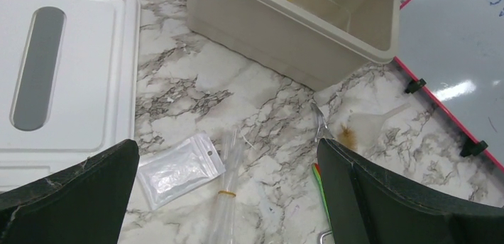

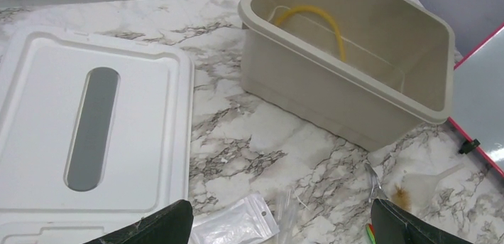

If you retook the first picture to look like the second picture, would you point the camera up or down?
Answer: up
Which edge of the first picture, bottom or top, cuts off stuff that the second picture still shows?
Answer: top
